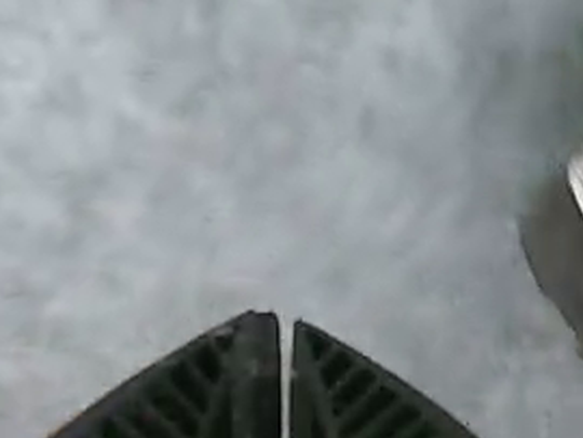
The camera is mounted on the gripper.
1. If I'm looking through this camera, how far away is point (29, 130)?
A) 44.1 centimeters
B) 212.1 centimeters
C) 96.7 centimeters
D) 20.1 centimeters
D
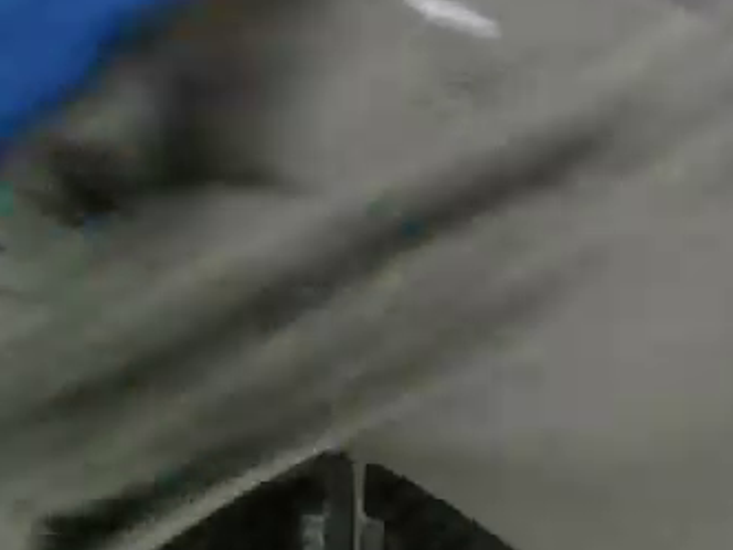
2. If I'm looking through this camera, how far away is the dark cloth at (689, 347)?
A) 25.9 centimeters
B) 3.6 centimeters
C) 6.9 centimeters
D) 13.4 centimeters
D
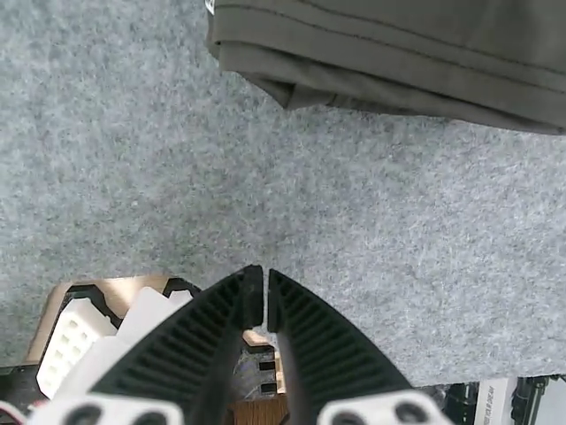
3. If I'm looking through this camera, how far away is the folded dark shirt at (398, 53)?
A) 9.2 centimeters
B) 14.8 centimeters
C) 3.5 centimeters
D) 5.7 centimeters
B
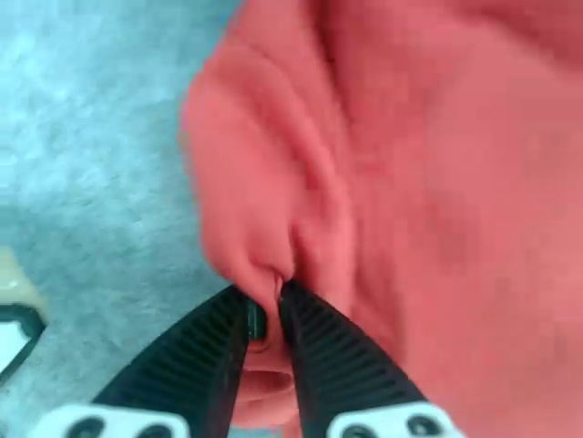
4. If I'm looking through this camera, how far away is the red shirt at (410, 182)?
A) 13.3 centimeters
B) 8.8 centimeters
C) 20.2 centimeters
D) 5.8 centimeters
A
